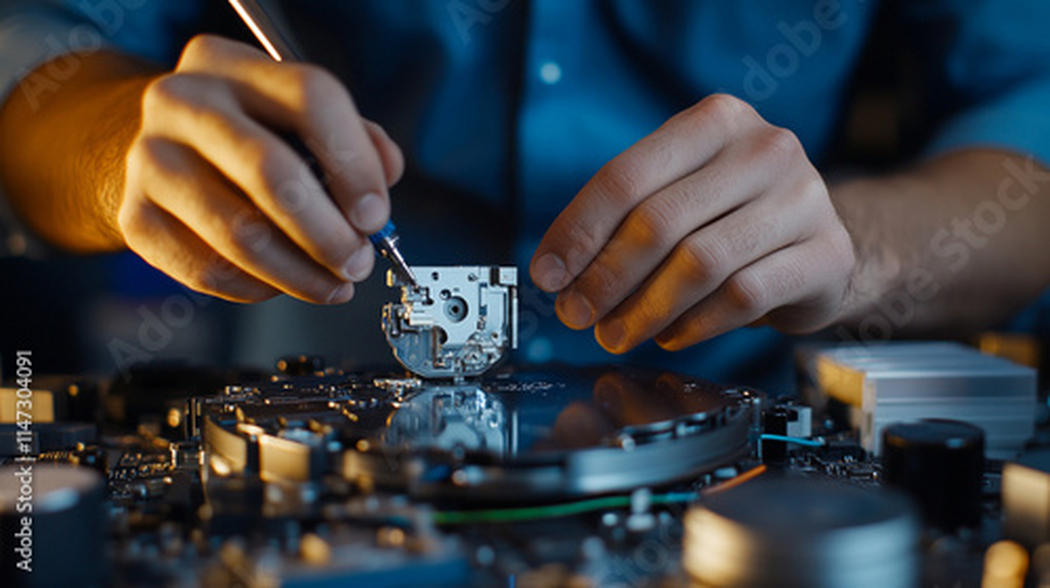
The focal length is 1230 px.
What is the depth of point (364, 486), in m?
0.33
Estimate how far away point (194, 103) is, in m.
0.38
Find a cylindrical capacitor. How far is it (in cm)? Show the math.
Pixel: (937, 469)
Edges: (901, 423), (979, 521)
Apparent size = √((979 − 901)² + (521 − 423)²) = 125 px
Physical size ≈ 3.4 cm
Distance = focal length × physical size / apparent size = 1230 × 3.4 / 125 = 33.5 cm
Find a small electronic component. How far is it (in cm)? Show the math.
Pixel: (452, 320)
Edges: (387, 337), (517, 303)
Apparent size = √((517 − 387)² + (337 − 303)²) = 134 px
Physical size ≈ 4.7 cm
Distance = focal length × physical size / apparent size = 1230 × 4.7 / 134 = 43.1 cm
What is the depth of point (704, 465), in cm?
35.6
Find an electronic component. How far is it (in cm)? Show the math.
Pixel: (481, 433)
Edges: (204, 433), (750, 429)
Apparent size = √((750 − 204)² + (433 − 429)²) = 546 px
Physical size ≈ 15.9 cm
Distance = focal length × physical size / apparent size = 1230 × 15.9 / 546 = 35.8 cm
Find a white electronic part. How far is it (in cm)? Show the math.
Pixel: (931, 389)
Edges: (813, 368), (1034, 406)
Apparent size = √((1034 − 813)² + (406 − 368)²) = 224 px
Physical size ≈ 7.8 cm
Distance = focal length × physical size / apparent size = 1230 × 7.8 / 224 = 42.8 cm
